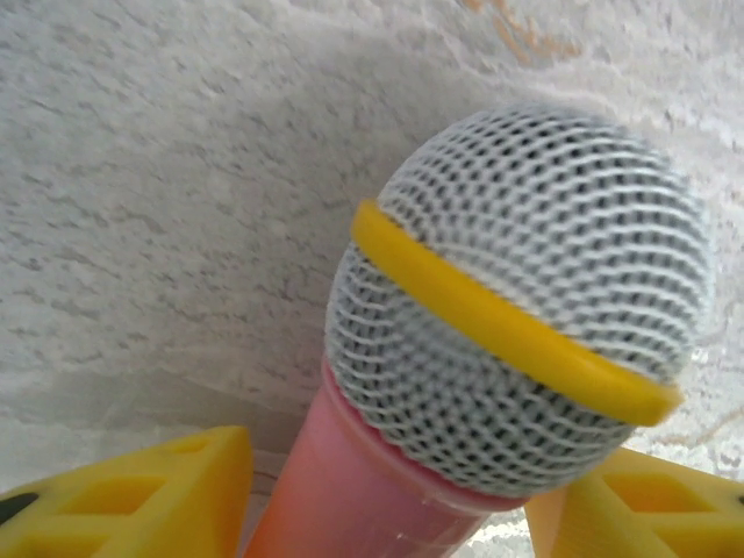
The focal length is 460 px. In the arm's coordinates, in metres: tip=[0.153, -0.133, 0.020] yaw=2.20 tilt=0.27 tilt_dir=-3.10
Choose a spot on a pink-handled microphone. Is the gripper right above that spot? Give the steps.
Pink-handled microphone: at (523, 290)
Going straight down, the gripper lands at: (384, 451)
Gap right in the image: about 0.010 m
Gap up in the image: about 0.042 m
Image right, in the arm's axes = (cos(yaw), sin(yaw)) = (cos(2.20), sin(2.20)) = (-0.589, 0.808)
Image up, in the arm's axes = (-sin(yaw), cos(yaw)) = (-0.808, -0.589)
Move = gap right * image right + gap up * image up = 0.010 * (-0.589, 0.808) + 0.042 * (-0.808, -0.589) = (-0.040, -0.017) m
Goal = tip + move = (0.153, -0.133) + (-0.040, -0.017) = (0.113, -0.150) m
Length of the move = sqrt((-0.040)^2 + (-0.017)^2) = 0.043 m
Lined up (within 0.02 m)? 0.043 >= 0.02, so no
